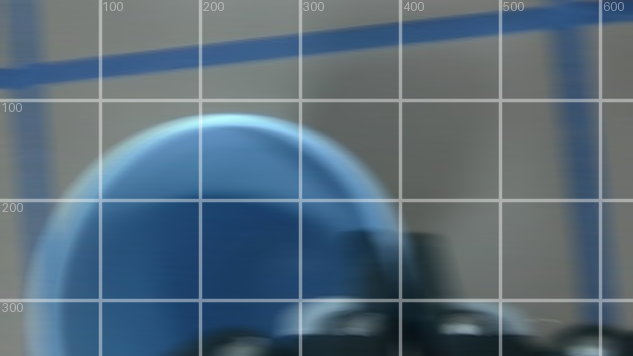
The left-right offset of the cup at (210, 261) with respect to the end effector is 6 cm to the left.
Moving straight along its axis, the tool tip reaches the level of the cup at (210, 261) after 6 cm.
